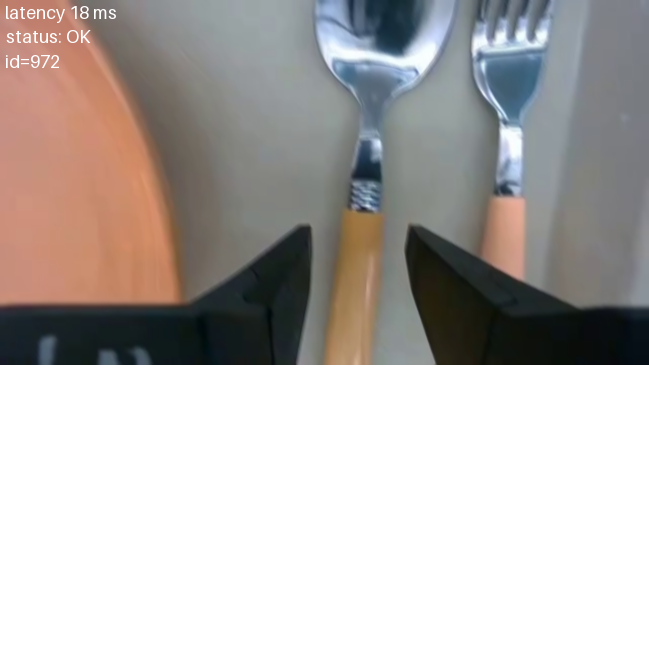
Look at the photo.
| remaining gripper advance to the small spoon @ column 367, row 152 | 16 millimetres |
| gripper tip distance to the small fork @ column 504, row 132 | 64 millimetres |
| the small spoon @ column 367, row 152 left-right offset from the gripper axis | right by 5 millimetres |
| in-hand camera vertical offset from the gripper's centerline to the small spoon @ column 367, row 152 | up by 26 millimetres |
